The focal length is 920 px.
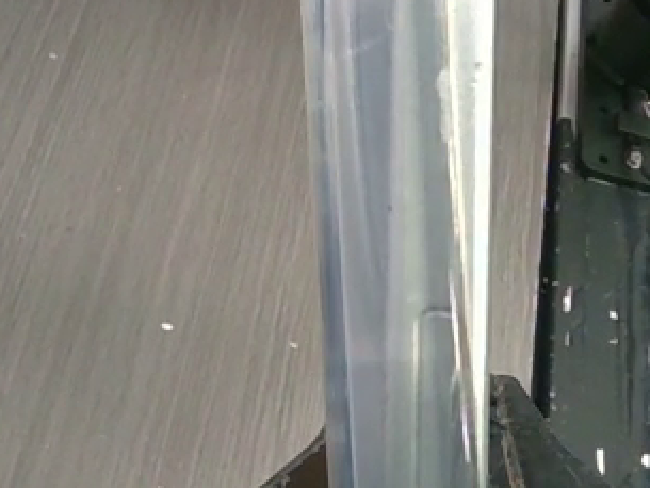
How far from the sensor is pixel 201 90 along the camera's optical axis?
544 mm

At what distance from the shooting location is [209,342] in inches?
18.45

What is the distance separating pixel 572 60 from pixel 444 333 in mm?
583

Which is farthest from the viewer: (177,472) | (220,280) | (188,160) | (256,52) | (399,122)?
(256,52)

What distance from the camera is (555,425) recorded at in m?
0.477

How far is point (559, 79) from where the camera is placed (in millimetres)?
602

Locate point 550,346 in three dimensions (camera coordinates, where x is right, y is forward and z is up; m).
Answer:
(0.126, 0.500, -0.057)

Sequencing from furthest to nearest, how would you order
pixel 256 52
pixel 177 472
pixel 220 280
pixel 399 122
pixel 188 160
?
pixel 256 52, pixel 188 160, pixel 220 280, pixel 177 472, pixel 399 122

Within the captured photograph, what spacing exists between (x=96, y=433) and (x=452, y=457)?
0.399m

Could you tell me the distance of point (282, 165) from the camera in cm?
52.9

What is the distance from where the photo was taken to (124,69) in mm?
541

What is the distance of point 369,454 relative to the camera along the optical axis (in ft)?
0.206

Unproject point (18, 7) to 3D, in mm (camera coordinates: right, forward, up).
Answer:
(-169, 548, 132)

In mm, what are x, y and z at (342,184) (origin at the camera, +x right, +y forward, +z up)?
(1, 62, 4)

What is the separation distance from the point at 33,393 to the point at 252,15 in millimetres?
262

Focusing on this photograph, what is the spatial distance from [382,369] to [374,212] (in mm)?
11

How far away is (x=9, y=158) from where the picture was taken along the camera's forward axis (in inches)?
19.71

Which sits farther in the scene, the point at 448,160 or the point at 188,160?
the point at 188,160

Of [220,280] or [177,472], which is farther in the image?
[220,280]

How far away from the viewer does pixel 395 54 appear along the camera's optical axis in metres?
0.060

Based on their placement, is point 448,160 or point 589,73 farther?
point 589,73

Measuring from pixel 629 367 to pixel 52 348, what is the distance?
302 millimetres

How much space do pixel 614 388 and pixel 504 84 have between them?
0.212 meters
